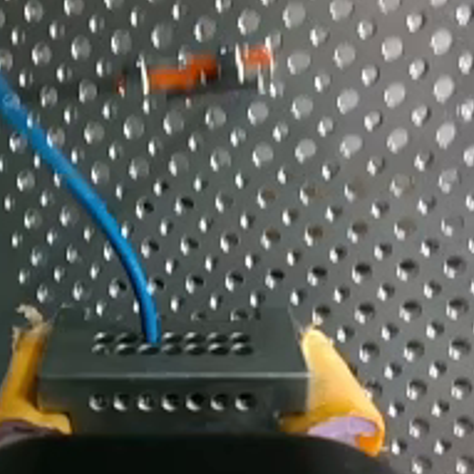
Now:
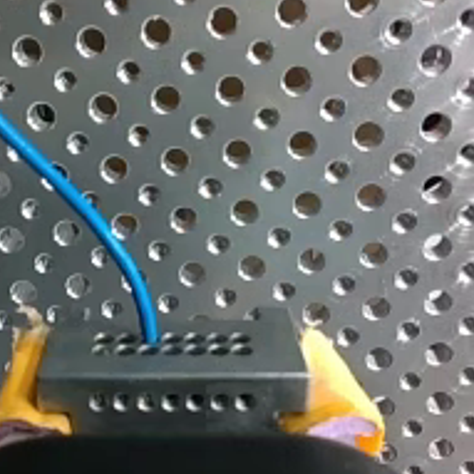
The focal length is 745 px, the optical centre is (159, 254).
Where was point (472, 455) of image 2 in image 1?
out of view
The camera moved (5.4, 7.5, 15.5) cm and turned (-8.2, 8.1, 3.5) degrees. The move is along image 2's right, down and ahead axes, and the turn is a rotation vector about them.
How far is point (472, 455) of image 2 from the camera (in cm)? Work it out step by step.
Same point in image 1: out of view, so can't triangulate
Estimated depth ~ 27.5 cm
